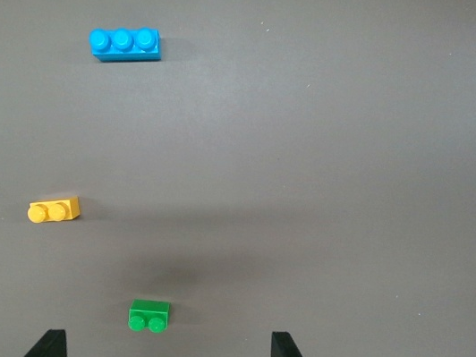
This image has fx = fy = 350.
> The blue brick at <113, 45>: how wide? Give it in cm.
4.5 cm
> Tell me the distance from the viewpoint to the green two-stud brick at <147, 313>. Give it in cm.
56.1 cm
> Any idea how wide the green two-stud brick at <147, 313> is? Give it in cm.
6.2 cm
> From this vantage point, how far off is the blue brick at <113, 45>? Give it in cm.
48.5 cm
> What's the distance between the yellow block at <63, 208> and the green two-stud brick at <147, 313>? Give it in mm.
212 mm
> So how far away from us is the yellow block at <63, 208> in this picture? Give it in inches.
20.4 in
